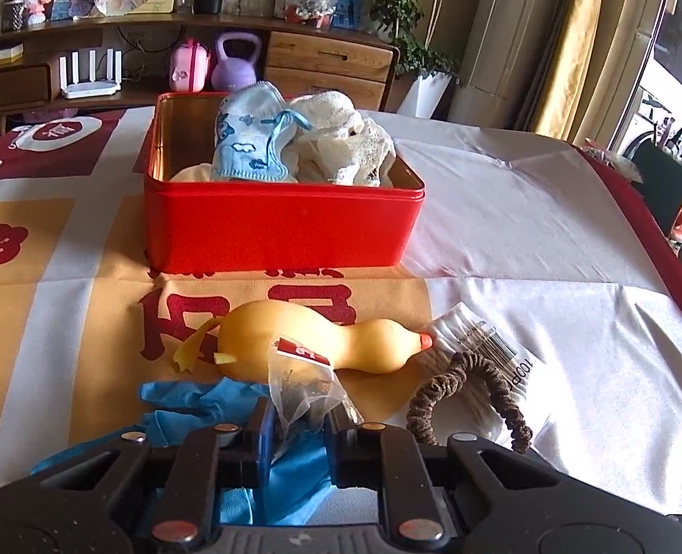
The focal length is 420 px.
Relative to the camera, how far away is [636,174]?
0.569 m

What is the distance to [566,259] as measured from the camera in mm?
391

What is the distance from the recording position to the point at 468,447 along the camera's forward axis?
0.290 ft

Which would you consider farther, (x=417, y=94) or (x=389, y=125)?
(x=417, y=94)

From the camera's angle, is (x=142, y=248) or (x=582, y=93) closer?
(x=142, y=248)

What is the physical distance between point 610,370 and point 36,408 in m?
0.374

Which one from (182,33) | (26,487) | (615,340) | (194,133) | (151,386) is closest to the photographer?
(26,487)

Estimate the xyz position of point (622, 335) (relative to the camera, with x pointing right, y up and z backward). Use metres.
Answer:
(0.255, -0.046, -0.313)

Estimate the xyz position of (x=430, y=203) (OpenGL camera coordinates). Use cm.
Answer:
(8.7, 7.2, -39.9)

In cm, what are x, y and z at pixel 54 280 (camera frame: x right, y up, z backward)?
(-17.2, 0.1, -21.1)

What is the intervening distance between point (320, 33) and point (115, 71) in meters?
0.822

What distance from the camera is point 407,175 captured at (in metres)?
0.289

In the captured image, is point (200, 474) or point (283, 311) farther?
point (283, 311)

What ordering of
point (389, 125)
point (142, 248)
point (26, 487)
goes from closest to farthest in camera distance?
point (26, 487)
point (142, 248)
point (389, 125)

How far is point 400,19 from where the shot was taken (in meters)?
1.531

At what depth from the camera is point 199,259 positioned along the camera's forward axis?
242 mm

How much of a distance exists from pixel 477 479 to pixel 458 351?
0.499 feet

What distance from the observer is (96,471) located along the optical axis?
0.070m

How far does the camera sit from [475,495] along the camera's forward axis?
6.9 centimetres

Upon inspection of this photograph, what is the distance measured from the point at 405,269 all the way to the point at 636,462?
0.722 feet

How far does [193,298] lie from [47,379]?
0.310 ft

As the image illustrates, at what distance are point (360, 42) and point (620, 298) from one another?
1.443 metres

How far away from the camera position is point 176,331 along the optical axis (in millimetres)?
204
